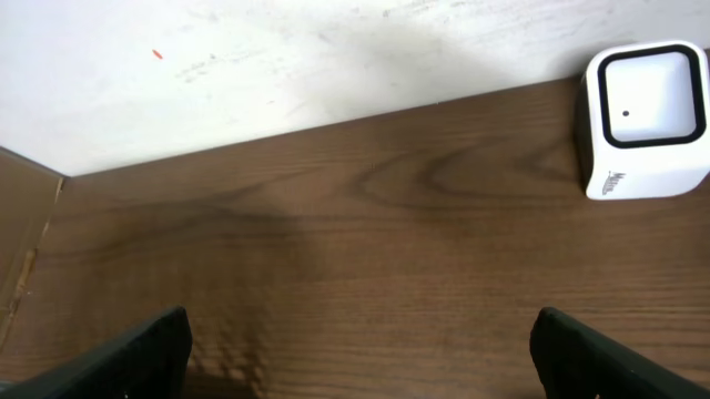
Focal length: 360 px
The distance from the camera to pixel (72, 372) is 63 millimetres.
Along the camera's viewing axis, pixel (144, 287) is 475 millimetres out.
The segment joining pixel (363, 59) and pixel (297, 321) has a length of 297 millimetres.
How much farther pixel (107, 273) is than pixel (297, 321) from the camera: 107 millimetres.
